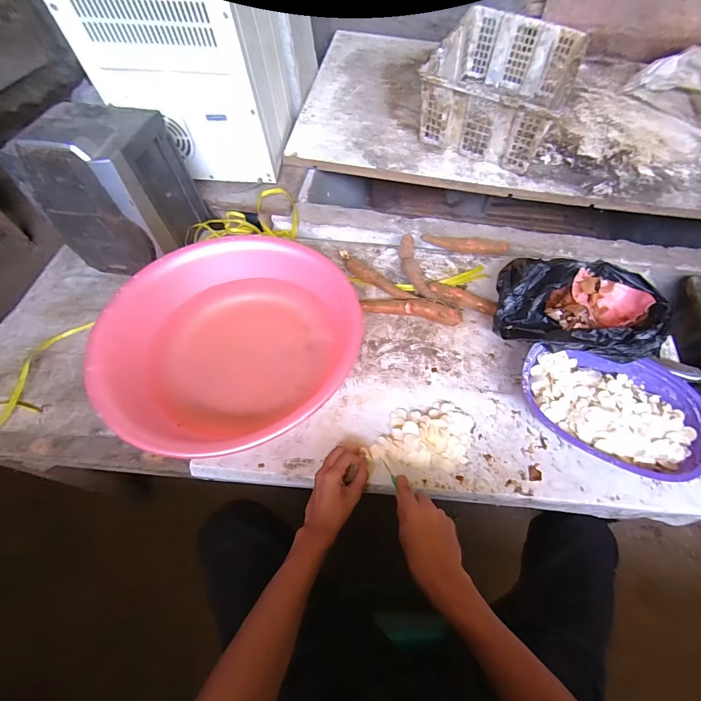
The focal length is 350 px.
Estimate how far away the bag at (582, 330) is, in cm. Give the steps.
Opposite edges: (496, 288), (669, 324)
True span ≈ 33.7 cm
Apparent span = √((669 − 496)² + (324 − 288)²) = 177 px
Distance = focal length × true span ÷ apparent span = 350 × 33.7 ÷ 177 = 66.6 cm
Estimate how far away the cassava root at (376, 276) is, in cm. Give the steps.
Opposite edges: (340, 252), (410, 299)
True span ≈ 18.3 cm
Apparent span = √((410 − 340)² + (299 − 252)²) = 84 px
Distance = focal length × true span ÷ apparent span = 350 × 18.3 ÷ 84 = 76.2 cm
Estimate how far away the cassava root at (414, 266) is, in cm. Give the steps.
Opposite edges: (404, 234), (431, 300)
True span ≈ 15.7 cm
Apparent span = √((431 − 404)² + (300 − 234)²) = 71 px
Distance = focal length × true span ÷ apparent span = 350 × 15.7 ÷ 71 = 77.4 cm
